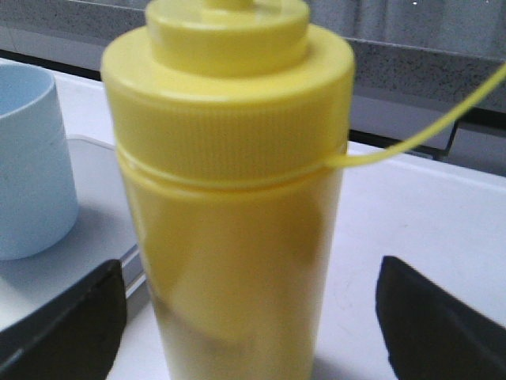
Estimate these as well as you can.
(1) How far should the hand move laterally to line up with the bottle?
Solution: 0.3 inches left
(2) In this picture, how far from the camera is the bottle?
[A] 1.5 inches
[B] 6.5 inches
[C] 3.1 inches
Solution: C
(3) Vertical offset of the bottle w.r.t. gripper axis, gripper frame.
[A] 2.4 inches down
[B] 2.4 inches up
Solution: B
(4) How far across, left or right, is the cup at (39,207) from the jaws?
[A] 4.3 inches right
[B] 4.3 inches left
Solution: B
(5) How far forward until the jaws are level with the cup?
[A] 3.1 inches
[B] 5.0 inches
Solution: A
